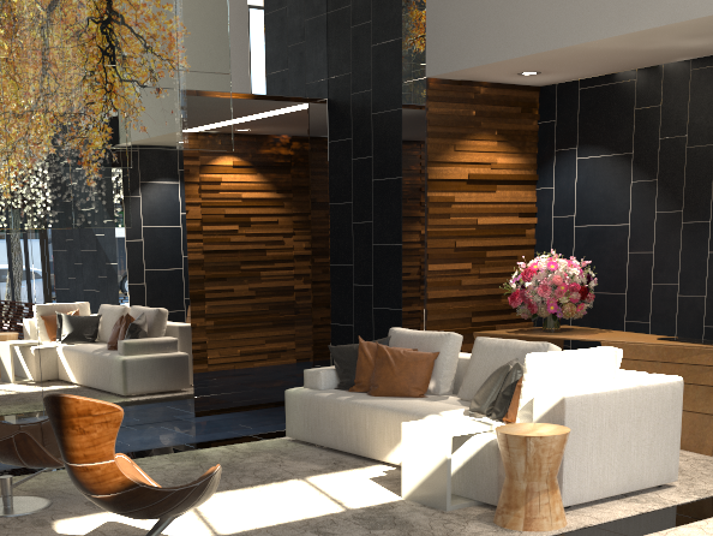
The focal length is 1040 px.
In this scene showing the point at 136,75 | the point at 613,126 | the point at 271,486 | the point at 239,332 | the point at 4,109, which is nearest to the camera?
the point at 271,486

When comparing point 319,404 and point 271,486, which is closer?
point 271,486

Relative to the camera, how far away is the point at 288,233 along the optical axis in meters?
13.3

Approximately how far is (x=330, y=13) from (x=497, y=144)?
6.44 ft

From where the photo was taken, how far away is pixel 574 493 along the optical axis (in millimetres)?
5763

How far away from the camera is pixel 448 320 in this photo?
913cm

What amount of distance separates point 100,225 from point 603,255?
13.9ft

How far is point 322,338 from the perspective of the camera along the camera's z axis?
33.5 feet

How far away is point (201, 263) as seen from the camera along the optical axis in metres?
12.5

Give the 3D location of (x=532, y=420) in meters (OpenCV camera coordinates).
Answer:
(1.01, 0.87, 5.97)

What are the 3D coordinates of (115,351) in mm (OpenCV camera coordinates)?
(-2040, 695, 8706)

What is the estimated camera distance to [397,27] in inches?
363

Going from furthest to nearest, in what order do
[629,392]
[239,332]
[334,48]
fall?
[239,332] → [334,48] → [629,392]

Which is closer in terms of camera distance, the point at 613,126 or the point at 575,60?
the point at 575,60

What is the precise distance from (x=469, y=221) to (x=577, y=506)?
380 cm

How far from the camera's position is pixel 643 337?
8.15m

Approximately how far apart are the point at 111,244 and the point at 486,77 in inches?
133

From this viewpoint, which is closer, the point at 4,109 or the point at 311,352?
the point at 4,109

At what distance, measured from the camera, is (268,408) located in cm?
967

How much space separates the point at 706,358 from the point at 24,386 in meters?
5.19

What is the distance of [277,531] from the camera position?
5.37 m

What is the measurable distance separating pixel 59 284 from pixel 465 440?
13.1 ft

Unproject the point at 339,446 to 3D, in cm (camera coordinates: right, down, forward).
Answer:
(-12, 128, 741)
